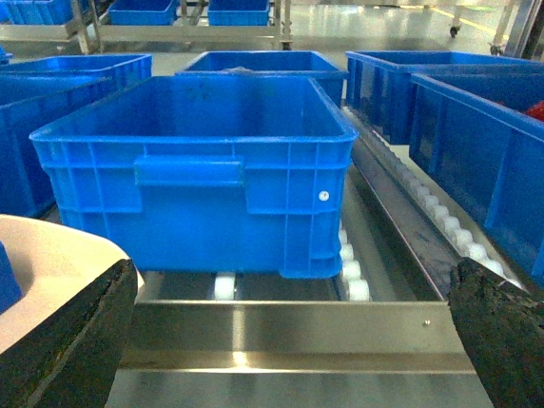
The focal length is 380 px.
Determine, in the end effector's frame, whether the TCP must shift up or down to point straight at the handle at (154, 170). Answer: In the gripper's own frame, pointing straight at the handle at (154, 170) requires the gripper to move down.
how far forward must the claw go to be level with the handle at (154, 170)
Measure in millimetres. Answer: Along the tool axis, the handle at (154, 170) sits beyond the tool tip by 240 millimetres.
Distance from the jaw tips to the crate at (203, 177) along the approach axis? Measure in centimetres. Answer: To be level with the crate at (203, 177), the gripper must still advance 23.9 centimetres.
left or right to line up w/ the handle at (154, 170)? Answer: Aligning the TCP with the handle at (154, 170) requires a shift to the left.
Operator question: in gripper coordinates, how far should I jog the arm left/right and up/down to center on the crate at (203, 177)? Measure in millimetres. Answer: To line the gripper up with the crate at (203, 177) in its own frame, it should move 61 millimetres to the left and 101 millimetres down.
